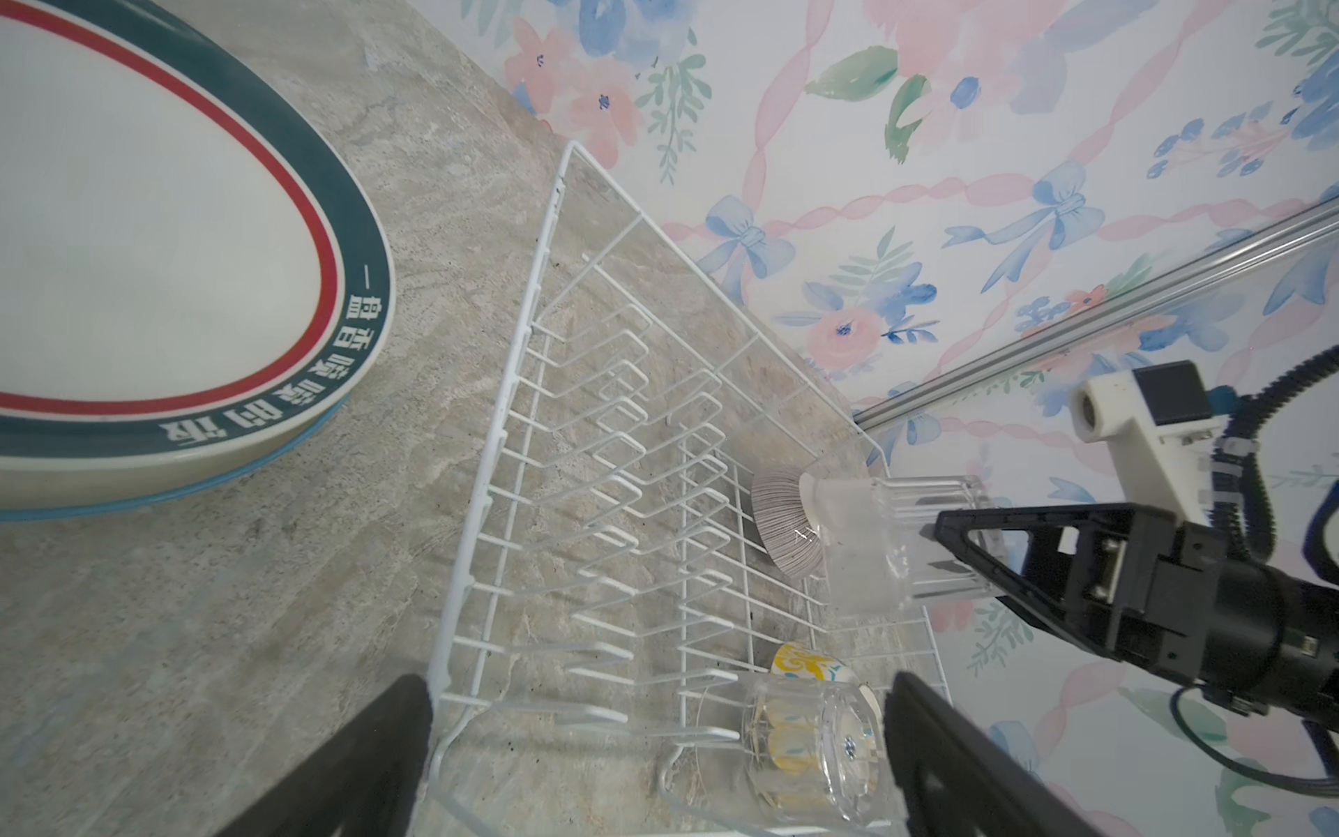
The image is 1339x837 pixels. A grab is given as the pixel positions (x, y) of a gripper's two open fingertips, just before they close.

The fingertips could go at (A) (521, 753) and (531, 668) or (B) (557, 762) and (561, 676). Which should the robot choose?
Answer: A

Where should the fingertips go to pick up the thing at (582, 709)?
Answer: [[536, 735], [540, 683]]

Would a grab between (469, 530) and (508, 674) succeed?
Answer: Yes

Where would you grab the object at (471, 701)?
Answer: [[505, 534], [538, 658]]

